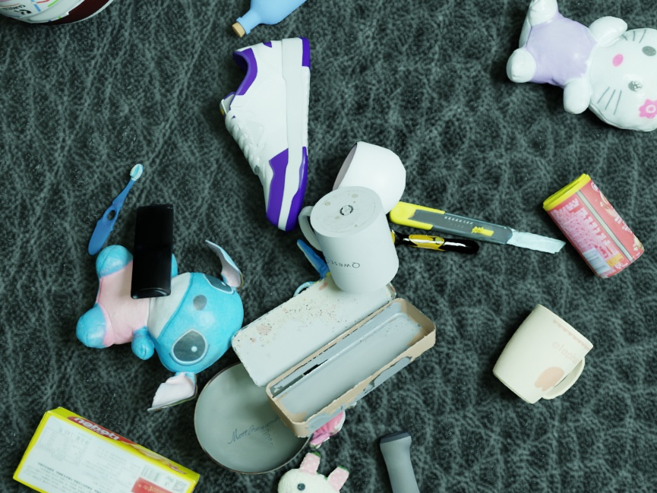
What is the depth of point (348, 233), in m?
0.79
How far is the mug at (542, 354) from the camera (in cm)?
86.9
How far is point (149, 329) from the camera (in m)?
0.78
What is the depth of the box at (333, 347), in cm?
83.8
